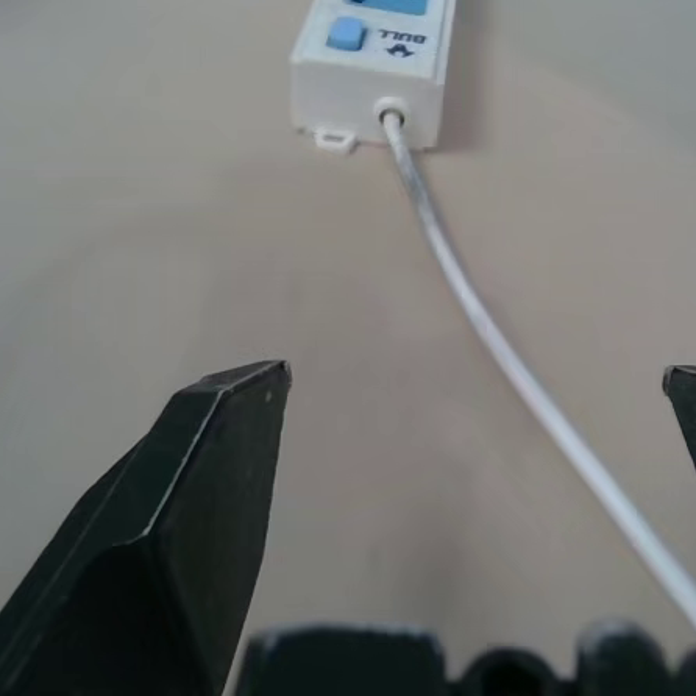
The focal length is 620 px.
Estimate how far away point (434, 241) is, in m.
0.230
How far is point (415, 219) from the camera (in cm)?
24.3
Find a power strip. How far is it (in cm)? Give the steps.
Position in the image: (369, 56)
Edge pixels: (298, 36), (447, 55)
Size in pixels = sqrt((447 - 298)^2 + (55 - 36)^2) = 150 px
Real size: about 5.9 cm
Depth = focal length * real size / size in pixels = 620 * 5.9 / 150 = 24.4 cm
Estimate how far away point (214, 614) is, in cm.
6.8
